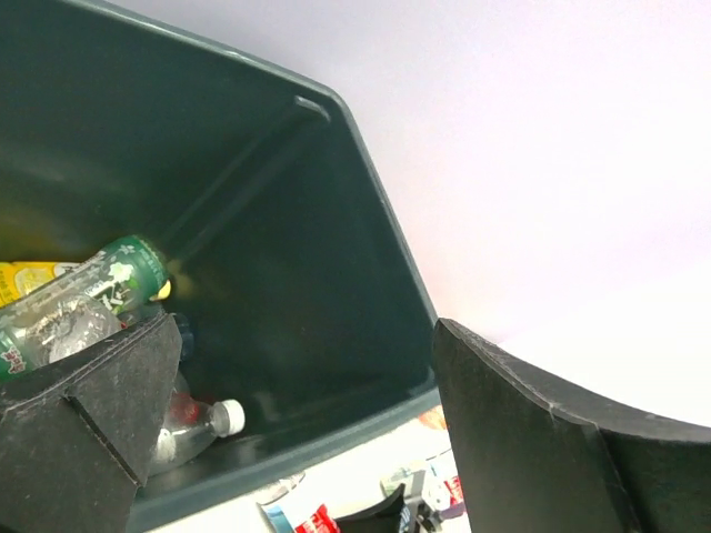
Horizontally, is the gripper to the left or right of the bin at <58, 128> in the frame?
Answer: right
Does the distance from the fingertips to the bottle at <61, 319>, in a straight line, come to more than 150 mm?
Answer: yes
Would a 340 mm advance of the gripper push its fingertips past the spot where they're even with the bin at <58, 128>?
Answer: yes
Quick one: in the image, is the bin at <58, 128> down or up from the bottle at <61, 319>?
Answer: up
